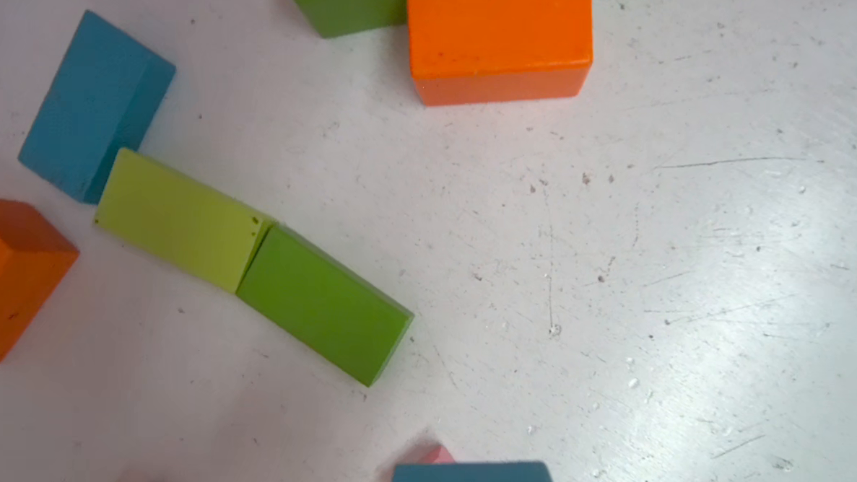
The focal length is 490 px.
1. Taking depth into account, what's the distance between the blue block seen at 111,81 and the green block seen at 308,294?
10.2 cm
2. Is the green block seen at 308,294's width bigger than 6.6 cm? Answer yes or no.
no
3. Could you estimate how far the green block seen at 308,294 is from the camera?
17.8 cm
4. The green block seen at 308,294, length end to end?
6.1 cm
